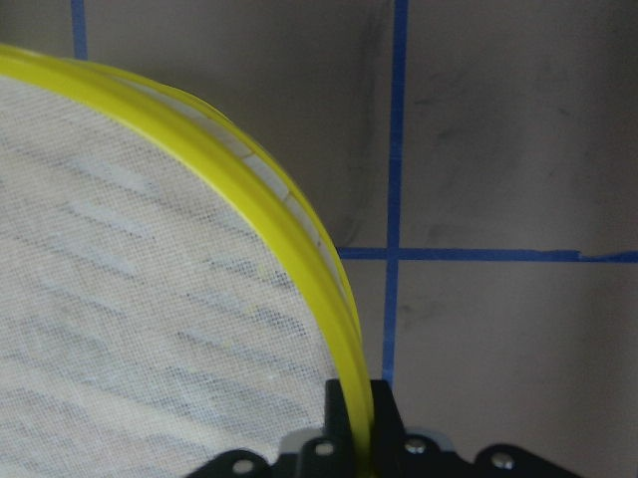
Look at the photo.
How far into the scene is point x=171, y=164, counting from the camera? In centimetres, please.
13.5 centimetres
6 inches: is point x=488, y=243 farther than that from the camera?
yes
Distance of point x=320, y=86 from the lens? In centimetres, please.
35.1 centimetres
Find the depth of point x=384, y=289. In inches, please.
15.0 inches
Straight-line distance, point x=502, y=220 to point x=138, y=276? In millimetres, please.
302 millimetres
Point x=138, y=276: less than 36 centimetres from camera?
yes
